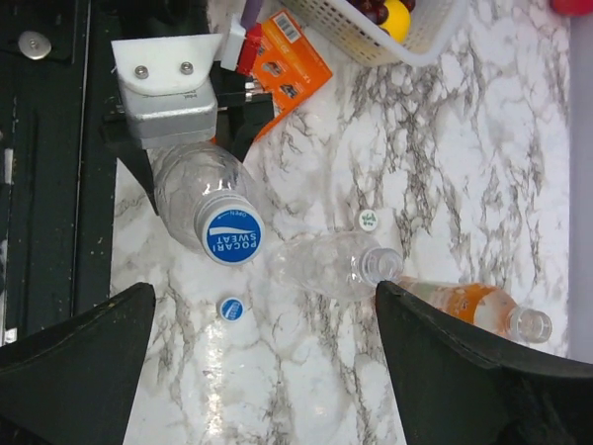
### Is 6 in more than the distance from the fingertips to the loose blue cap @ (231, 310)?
No.

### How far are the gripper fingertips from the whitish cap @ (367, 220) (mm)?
~385 mm.

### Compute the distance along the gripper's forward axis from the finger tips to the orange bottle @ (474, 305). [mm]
~102 mm.

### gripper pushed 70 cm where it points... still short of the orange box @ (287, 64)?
No.

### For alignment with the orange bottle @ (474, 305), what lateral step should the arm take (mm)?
189 mm to the right.

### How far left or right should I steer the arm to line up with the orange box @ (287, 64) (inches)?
0.7 in to the right.

